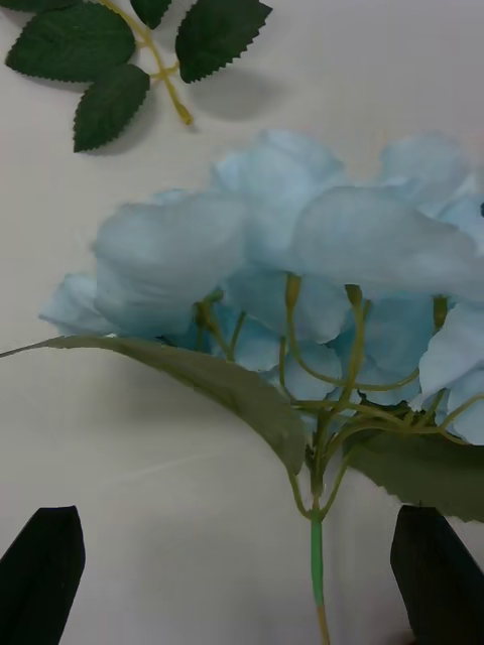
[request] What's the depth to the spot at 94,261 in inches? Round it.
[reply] 7 in
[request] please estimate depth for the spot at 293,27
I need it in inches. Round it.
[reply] 7 in
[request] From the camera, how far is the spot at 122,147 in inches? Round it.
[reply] 7 in
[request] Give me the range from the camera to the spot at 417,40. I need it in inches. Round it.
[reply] 7 in
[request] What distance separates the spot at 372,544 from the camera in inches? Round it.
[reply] 6 in
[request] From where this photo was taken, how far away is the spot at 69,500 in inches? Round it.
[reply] 7 in
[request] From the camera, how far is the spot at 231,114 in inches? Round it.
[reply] 7 in
